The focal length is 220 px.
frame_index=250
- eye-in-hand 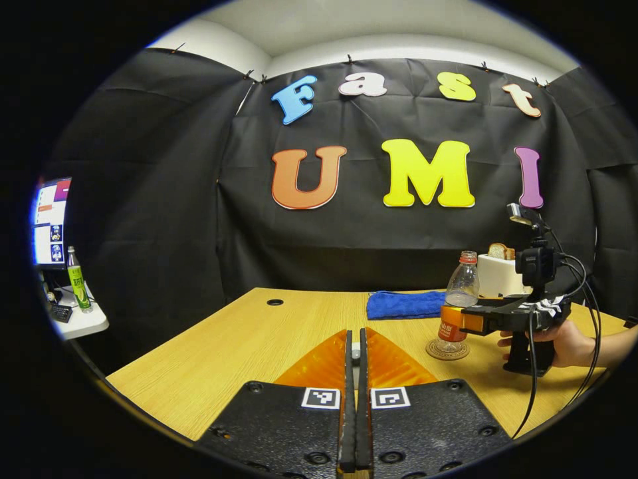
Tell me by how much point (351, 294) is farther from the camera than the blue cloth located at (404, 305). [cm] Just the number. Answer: 18.0
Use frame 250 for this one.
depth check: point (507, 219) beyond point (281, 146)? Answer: no
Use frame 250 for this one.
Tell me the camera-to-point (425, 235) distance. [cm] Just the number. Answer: 64.6
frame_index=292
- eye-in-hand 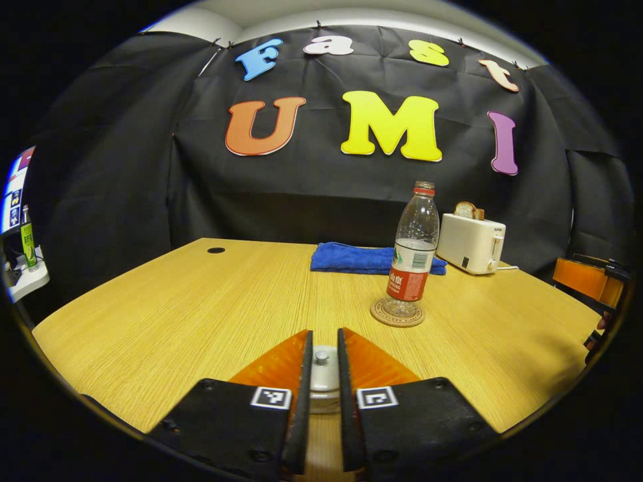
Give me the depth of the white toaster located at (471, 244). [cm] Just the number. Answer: 43.5
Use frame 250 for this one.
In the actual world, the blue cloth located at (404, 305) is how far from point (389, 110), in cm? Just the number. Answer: 83.2
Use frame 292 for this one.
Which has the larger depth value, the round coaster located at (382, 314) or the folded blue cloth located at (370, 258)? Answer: folded blue cloth
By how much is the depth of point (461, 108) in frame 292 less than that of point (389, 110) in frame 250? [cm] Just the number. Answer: 18.3
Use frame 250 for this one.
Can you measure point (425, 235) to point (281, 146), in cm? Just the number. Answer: 71.9
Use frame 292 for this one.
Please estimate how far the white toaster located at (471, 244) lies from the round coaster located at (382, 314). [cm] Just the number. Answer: 33.7
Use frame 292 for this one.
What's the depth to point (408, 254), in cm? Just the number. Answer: 26.4
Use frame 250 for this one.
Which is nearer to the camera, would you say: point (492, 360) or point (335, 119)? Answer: point (492, 360)
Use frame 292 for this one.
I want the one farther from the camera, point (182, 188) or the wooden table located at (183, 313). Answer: point (182, 188)
